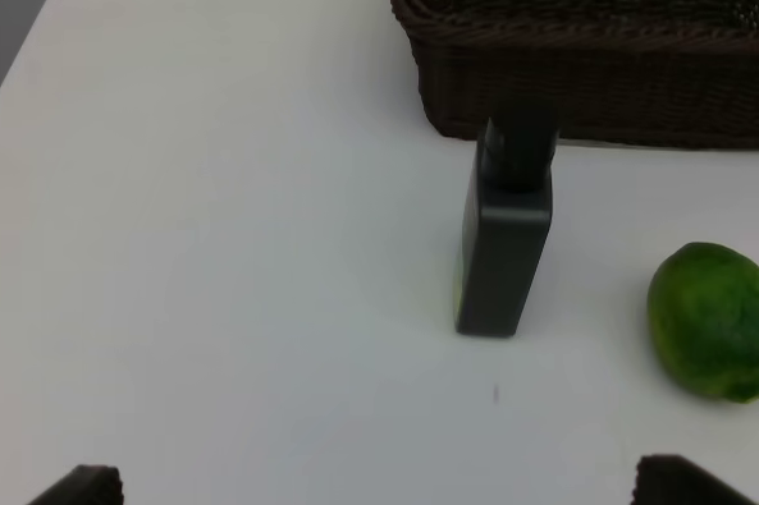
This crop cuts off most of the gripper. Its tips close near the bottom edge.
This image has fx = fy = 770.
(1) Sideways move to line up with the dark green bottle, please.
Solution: 67 millimetres to the right.
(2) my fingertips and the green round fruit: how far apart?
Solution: Around 308 millimetres.
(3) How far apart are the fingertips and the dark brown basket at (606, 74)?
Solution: Around 402 millimetres.
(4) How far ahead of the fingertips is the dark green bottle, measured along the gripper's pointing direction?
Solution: Around 238 millimetres.
